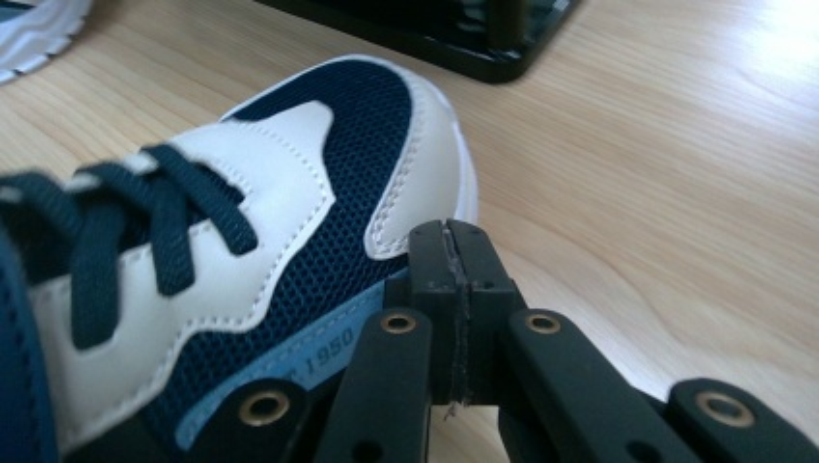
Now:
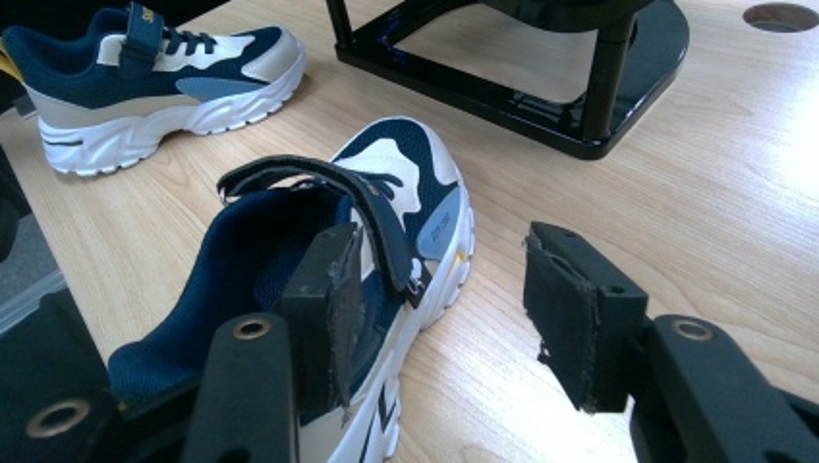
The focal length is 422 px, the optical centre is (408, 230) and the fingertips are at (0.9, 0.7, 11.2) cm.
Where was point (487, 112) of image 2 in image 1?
[354, 25]
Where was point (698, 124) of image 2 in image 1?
[662, 12]
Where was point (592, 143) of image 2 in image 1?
[504, 56]
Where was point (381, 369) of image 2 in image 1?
out of view
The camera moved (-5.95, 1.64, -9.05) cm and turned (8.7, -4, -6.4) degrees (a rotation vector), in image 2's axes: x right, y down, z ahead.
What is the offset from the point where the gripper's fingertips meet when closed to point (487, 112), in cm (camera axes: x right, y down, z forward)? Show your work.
Same point in image 1: (354, 25)
Lens distortion: small
With the camera's turn undone = (354, 25) rotated by (-8.7, 4, 6.4) degrees = (404, 97)
Shift in x = 404 − 487 = -83 px
Pixels from centre = 404 − 408 = -4 px
Depth = (focal length × move right − pixels from centre × move ahead) ÷ shift = (422 × (-5.95) − (-4) × (-9.05)) ÷ (-83) = (-2510.9 − 36.2) ÷ (-83) = -2547.1 ÷ (-83) = 30.7 cm
Right of the camera = (x − centre x) × depth ÷ focal length = (487 − 408) × 30.7 ÷ 422 = 5.7 cm
Down from the camera = (y − centre y) × depth ÷ focal length = (112 − 230) × 30.7 ÷ 422 = -8.6 cm
From the fingertips = (right, down, depth) − fingertips = (5.7, -8.6, 30.7) − (0.9, 0.7, 11.2) = (4.8, -9.3, 19.5) cm
Between the fingers? no
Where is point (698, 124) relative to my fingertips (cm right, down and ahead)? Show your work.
Same point in image 1: (662, 12)
Lens distortion: small, but there's too little parallax to triangulate reliably
Depth by eye ≈ 27.5 cm
Right of the camera ≈ 19.1 cm
Down from the camera ≈ -7.0 cm
From the fingertips = (right, down, depth) − fingertips = (19.1, -7.0, 27.5) − (0.9, 0.7, 11.2) = (18.2, -7.7, 16.3) cm
Between the fingers? no
